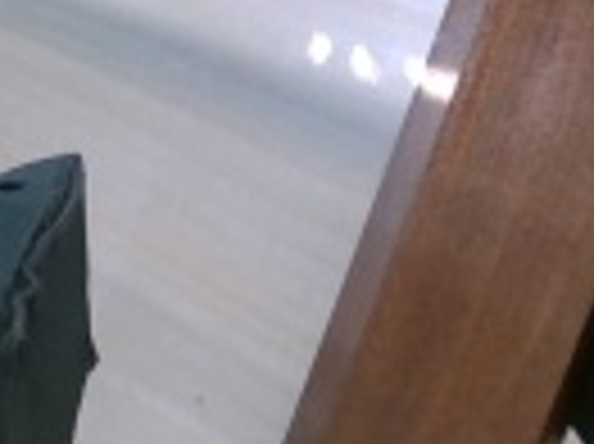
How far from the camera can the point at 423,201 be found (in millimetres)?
83

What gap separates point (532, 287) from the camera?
79 millimetres

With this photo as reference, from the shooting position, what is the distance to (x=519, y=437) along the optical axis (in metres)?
0.079

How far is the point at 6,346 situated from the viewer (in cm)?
7.2

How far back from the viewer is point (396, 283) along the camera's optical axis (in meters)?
0.083

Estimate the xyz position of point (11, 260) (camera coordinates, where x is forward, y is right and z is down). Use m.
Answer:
(0.078, -0.023, 0.003)

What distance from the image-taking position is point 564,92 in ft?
0.255

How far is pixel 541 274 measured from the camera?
0.079 meters

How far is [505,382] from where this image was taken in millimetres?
79

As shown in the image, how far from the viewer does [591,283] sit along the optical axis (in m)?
0.077
